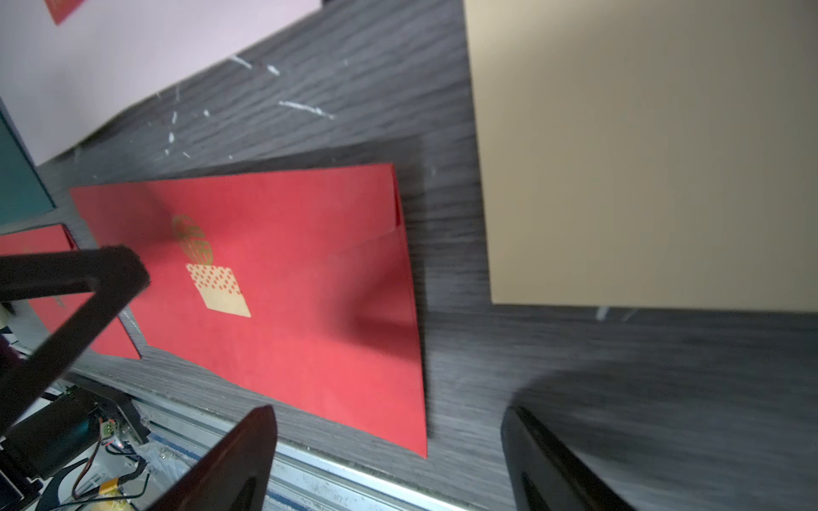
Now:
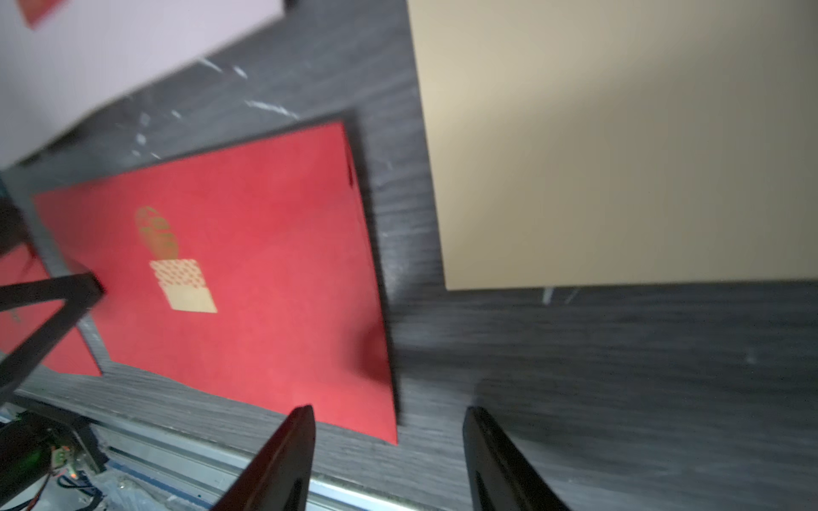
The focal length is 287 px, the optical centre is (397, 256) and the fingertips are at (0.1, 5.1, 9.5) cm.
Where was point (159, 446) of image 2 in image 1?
[196, 424]
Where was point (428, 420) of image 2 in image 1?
[462, 423]
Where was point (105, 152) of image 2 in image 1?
[136, 150]
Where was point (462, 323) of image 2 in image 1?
[504, 334]
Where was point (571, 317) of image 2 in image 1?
[626, 335]
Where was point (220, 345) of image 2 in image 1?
[253, 346]
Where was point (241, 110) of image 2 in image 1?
[273, 109]
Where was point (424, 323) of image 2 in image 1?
[462, 331]
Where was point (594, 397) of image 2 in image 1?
[645, 415]
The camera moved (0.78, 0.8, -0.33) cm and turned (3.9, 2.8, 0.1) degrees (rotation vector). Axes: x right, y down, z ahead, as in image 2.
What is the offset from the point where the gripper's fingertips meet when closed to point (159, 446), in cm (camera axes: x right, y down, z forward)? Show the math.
Match in image 1: (196, 424)
Lens distortion: small
Without the rotation = (196, 424) rotated by (-3.9, -2.8, -0.1) degrees = (165, 459)
Shift in y = 459 - 446 = 13 px
Pixels from centre = 459 - 256 = 203 px
Depth = (focal length * move down - pixels from centre * move ahead) / shift = (287 * 0.8 - 203 * (-0.33)) / 13 = (229.6 - (-66.99)) / 13 = 296.59 / 13 = 22.8 cm
Right of the camera: about -18.9 cm
Down from the camera: about 14.1 cm
Offset = (right, down, depth) - fingertips = (-18.9, 14.1, 22.8) - (0.1, 5.1, 9.5) = (-19.0, 9.0, 13.3) cm
Between the fingers? no
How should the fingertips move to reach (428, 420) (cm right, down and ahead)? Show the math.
Match in image 1: (462, 423)
Lens distortion: small
Without the rotation = (462, 423) rotated by (-3.9, -2.8, -0.1) degrees = (450, 448)
Shift in y = 448 - 420 = 28 px
Pixels from centre = 448 - 256 = 192 px
Depth = (focal length * move down - pixels from centre * move ahead) / shift = (287 * 0.8 - 192 * (-0.33)) / 28 = (229.6 - (-63.36)) / 28 = 292.96 / 28 = 10.5 cm
Right of the camera: about 1.1 cm
Down from the camera: about 5.6 cm
Offset = (right, down, depth) - fingertips = (1.1, 5.6, 10.5) - (0.1, 5.1, 9.5) = (1.0, 0.5, 1.0) cm
Between the fingers? maybe
